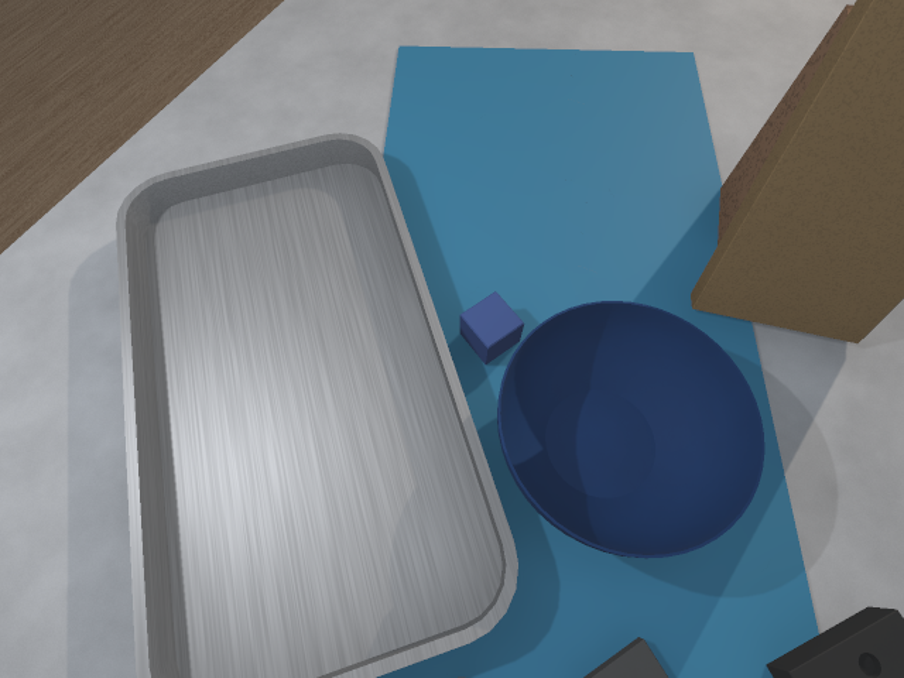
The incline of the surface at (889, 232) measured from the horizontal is 72 deg.
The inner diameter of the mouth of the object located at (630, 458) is 13.7 cm.
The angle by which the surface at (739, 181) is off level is 90 deg.
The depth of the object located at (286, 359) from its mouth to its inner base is 2.6 cm.
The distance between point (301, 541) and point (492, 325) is 17.5 cm.
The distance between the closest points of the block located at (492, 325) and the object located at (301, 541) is 1.5 cm.
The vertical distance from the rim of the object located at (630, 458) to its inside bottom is 6.0 cm.
